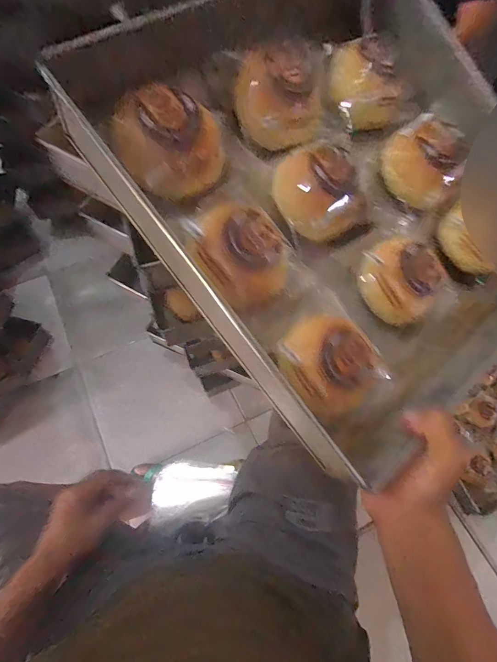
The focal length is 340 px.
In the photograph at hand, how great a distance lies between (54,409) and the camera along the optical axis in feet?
3.46

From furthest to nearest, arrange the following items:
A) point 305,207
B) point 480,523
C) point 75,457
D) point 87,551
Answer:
point 75,457 > point 480,523 > point 87,551 > point 305,207

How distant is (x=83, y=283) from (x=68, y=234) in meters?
0.19

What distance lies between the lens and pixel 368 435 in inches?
13.31

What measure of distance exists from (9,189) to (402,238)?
4.379 ft

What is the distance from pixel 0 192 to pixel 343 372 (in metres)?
1.37

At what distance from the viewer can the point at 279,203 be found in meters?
0.36

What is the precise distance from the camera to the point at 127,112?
0.31 meters

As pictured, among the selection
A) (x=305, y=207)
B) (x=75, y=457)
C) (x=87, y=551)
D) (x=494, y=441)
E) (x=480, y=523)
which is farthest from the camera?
(x=75, y=457)

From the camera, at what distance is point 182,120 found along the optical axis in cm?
31.9

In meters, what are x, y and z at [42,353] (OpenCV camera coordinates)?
(-0.650, 0.078, 1.103)

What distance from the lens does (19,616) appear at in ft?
1.23

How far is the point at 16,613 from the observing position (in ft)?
1.23

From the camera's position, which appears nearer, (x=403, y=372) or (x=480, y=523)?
(x=403, y=372)

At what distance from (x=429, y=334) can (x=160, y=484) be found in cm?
48.5

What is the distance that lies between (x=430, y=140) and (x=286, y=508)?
46.2 centimetres

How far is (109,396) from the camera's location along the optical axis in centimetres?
108.5

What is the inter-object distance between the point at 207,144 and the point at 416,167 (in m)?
0.23

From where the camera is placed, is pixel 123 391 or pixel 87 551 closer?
pixel 87 551

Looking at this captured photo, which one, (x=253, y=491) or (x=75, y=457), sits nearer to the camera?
(x=253, y=491)

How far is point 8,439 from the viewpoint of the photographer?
996 millimetres

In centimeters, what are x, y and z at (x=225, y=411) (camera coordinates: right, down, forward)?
(-6.7, 24.6, 100.1)

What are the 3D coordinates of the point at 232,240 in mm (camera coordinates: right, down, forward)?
(-13, -75, 308)
